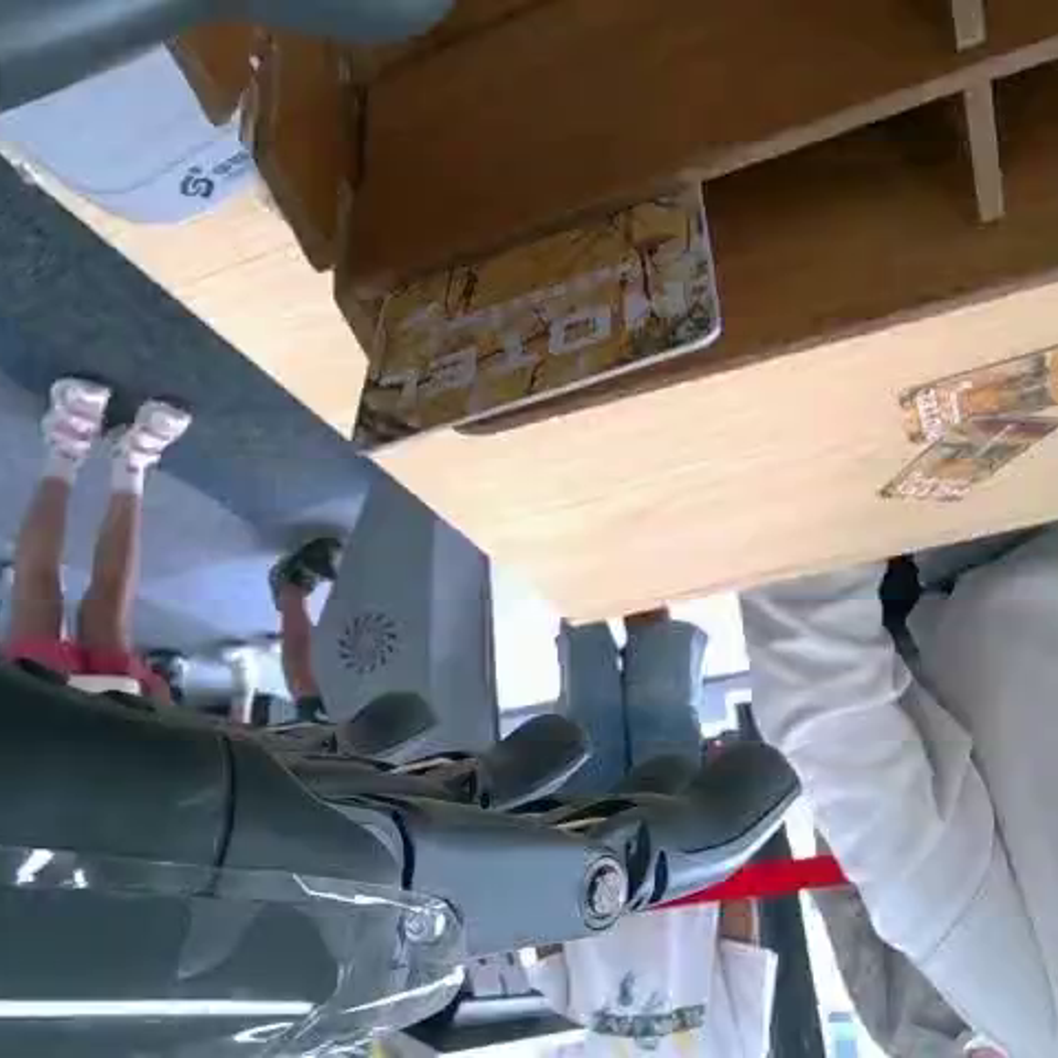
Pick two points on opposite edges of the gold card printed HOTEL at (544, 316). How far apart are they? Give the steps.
Physical span ≈ 5.4 cm
Endpoints: (366, 377), (712, 259)
Span in pixels = √((712 − 366)² + (377 − 259)²) = 366 px
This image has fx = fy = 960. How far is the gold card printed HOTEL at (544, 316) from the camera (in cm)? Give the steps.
Distance = focal length × physical span ÷ span in pixels = 960 × 5.4 ÷ 366 = 14.2 cm
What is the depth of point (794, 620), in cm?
69.4
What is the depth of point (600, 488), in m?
0.497
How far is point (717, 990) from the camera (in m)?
1.565
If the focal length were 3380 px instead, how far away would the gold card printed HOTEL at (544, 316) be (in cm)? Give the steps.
Distance = focal length × physical span ÷ span in pixels = 3380 × 5.4 ÷ 366 = 49.9 cm
